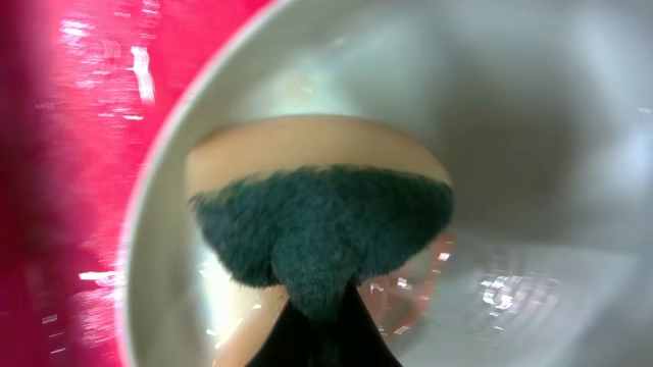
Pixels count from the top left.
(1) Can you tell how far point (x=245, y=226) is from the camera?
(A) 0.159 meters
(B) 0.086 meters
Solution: B
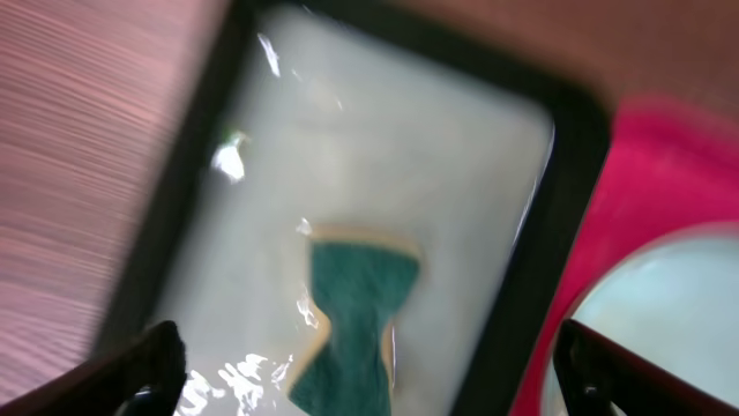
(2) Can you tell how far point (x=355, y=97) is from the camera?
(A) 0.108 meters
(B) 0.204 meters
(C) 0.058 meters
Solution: B
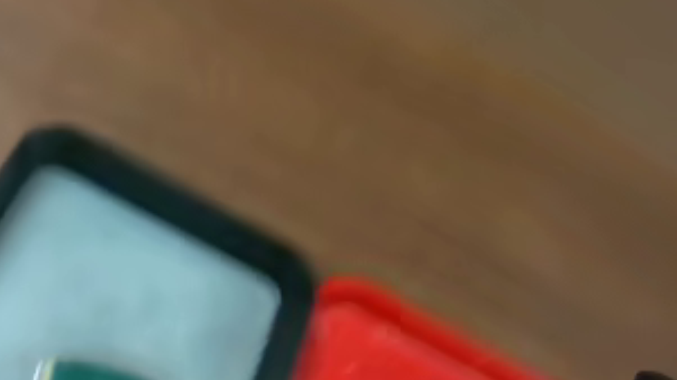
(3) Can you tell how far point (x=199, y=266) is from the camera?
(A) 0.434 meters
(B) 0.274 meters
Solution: A
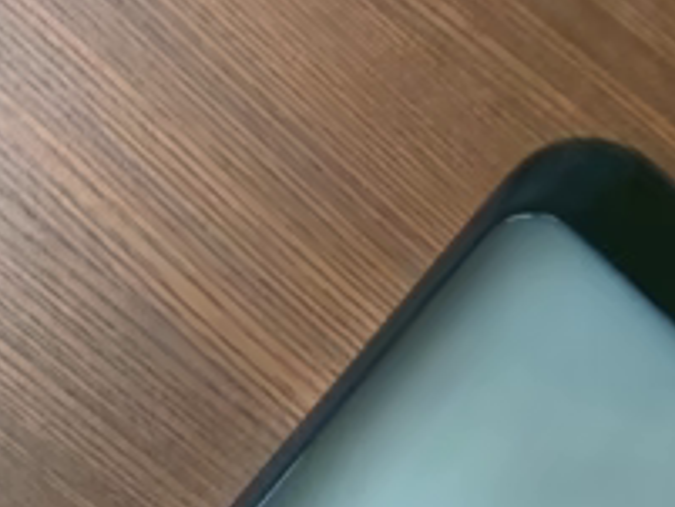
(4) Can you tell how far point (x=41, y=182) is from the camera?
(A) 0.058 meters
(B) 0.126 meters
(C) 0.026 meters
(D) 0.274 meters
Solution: D
